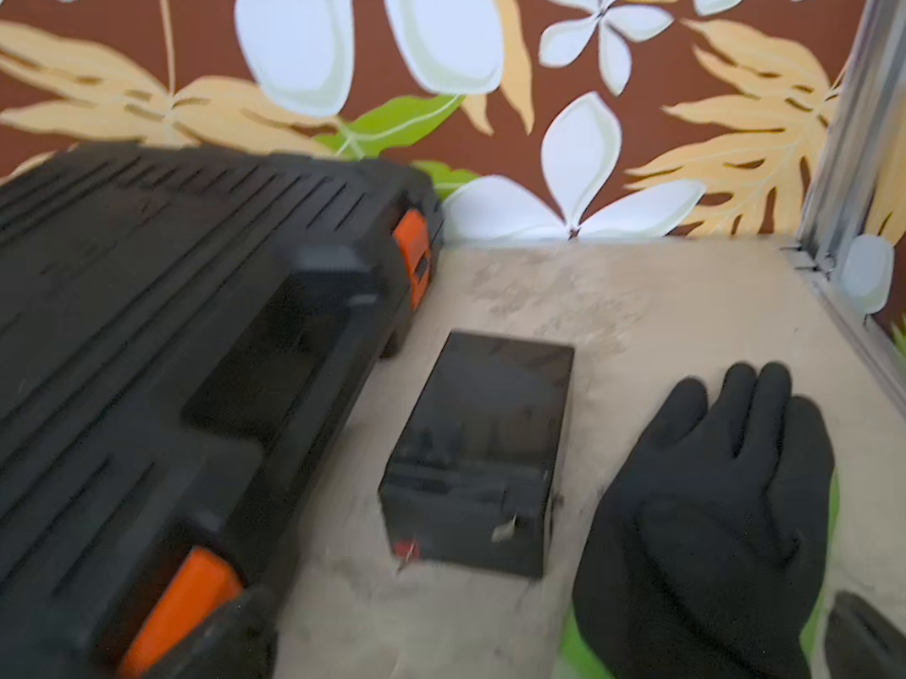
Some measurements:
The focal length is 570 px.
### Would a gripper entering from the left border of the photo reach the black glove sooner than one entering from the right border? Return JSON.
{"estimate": "no"}

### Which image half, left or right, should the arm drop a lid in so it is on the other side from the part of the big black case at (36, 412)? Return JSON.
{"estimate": "right"}

